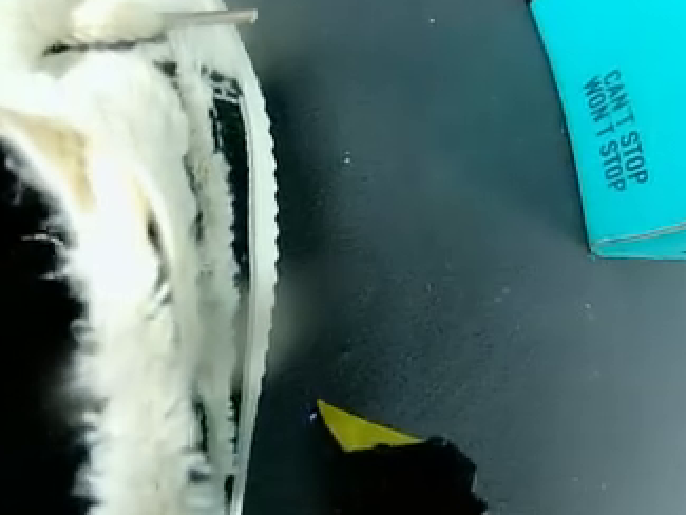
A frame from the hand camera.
In this photo, does pixel x=351, y=264 lie less than 7in from the point the shot was taken from?
Yes.
What's the distance to pixel x=433, y=374 from the camera position? Round it.
About 6in.
Which is at less depth: pixel x=448, y=20 or pixel x=286, y=207?
Pixel x=286, y=207.
What's the range from the camera to pixel x=264, y=387? Round it.
About 5in.
Now find how far pixel x=286, y=207 is from pixel x=433, y=374. Round it.
About 3in.
